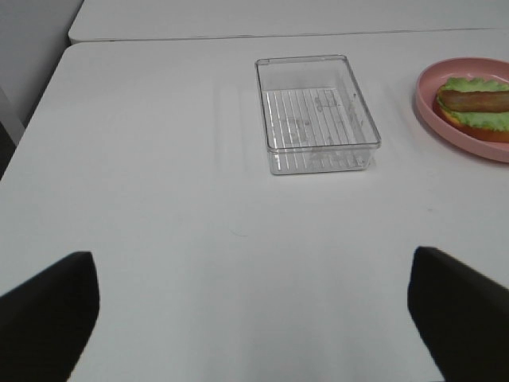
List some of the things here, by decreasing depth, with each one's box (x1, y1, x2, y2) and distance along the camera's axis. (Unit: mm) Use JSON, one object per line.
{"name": "pink plate", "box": [416, 57, 509, 162], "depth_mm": 593}
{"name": "clear plastic basket", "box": [255, 55, 381, 174], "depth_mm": 556}

